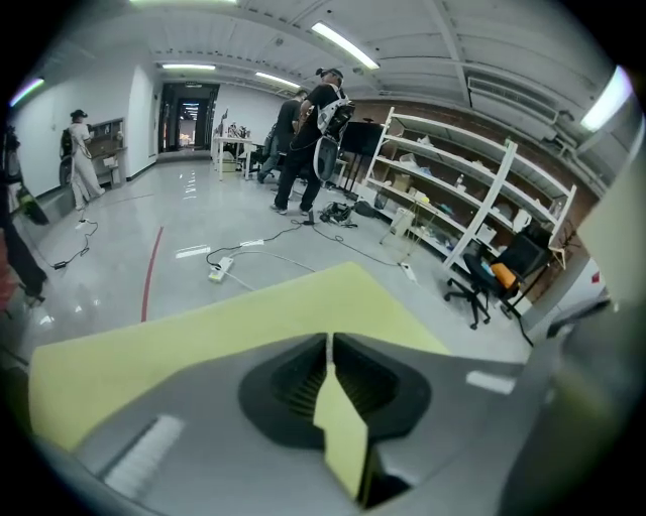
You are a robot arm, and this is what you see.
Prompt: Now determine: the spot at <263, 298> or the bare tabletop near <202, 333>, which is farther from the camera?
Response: the spot at <263, 298>

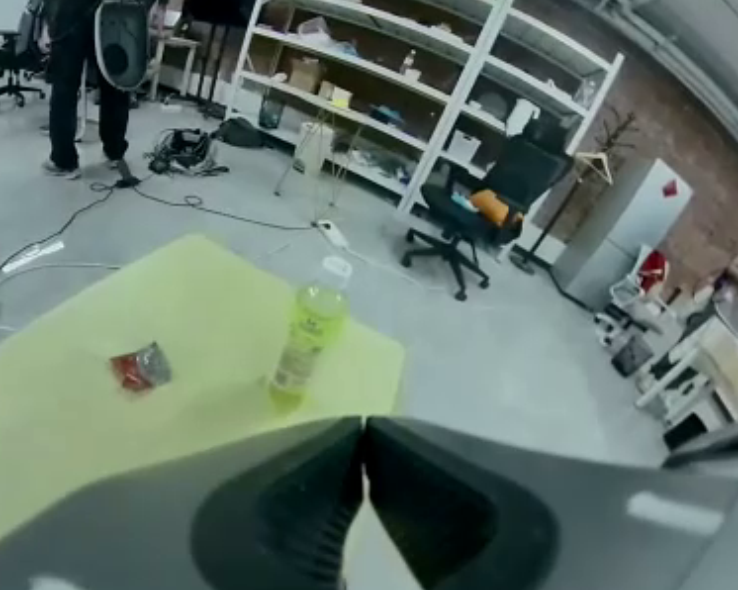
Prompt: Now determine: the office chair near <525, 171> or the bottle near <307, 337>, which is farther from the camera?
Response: the office chair

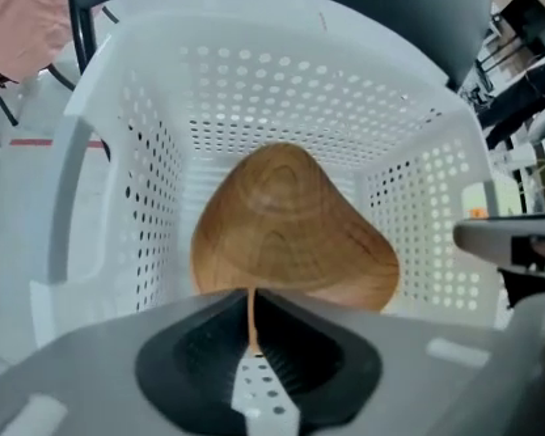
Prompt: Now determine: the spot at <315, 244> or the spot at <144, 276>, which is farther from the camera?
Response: the spot at <315, 244>

